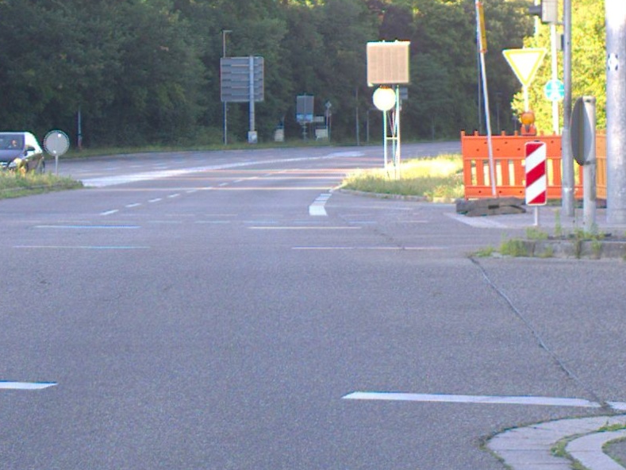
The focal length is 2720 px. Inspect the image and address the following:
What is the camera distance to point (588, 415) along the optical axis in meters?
12.7

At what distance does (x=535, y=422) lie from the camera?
1247 cm

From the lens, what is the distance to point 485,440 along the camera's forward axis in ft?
38.9

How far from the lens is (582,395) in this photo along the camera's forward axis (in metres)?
13.4

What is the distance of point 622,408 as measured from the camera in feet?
42.3

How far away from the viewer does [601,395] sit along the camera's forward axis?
13356 mm

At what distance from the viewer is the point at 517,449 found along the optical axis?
11758mm
